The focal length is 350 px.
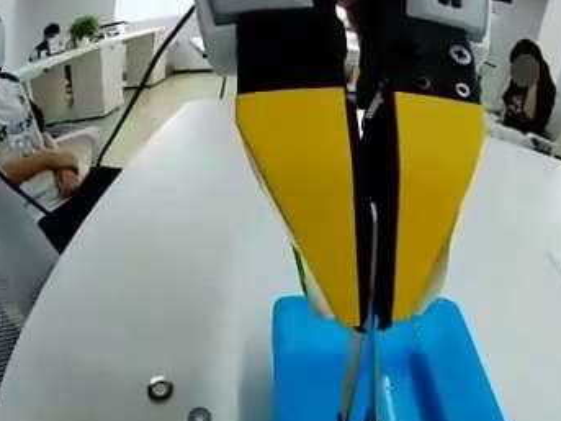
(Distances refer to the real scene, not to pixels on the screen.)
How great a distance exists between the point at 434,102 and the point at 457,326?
0.173 m

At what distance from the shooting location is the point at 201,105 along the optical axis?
2.296 ft

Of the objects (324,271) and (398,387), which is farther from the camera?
(398,387)

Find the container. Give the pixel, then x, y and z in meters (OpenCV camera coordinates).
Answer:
[448, 375], at (0.105, 0.104, 0.182)

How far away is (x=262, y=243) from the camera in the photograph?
13.00 inches

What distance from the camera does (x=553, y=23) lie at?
276.5 cm

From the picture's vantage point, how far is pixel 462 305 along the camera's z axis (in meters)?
0.270

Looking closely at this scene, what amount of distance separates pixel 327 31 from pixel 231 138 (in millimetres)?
489

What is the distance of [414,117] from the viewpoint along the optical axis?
0.067 metres

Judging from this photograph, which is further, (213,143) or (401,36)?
(213,143)

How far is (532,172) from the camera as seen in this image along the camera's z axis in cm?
58.4

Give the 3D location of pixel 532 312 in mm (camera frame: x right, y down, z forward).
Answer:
(245, 92, 263)

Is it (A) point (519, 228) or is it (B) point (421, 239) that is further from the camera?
(A) point (519, 228)

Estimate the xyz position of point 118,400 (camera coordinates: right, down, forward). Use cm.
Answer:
(-11.7, 11.6, 19.0)

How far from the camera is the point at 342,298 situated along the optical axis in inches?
2.65

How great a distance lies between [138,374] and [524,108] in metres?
2.393

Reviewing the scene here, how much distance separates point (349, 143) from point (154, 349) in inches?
8.70

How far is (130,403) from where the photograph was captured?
189 millimetres
